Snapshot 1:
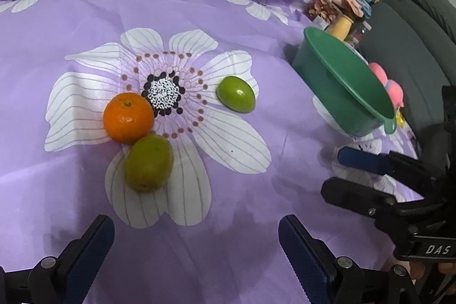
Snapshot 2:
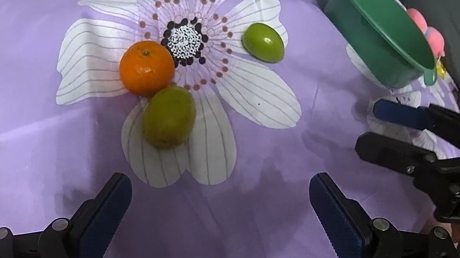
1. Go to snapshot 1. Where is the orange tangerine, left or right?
left
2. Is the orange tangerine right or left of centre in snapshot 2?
left
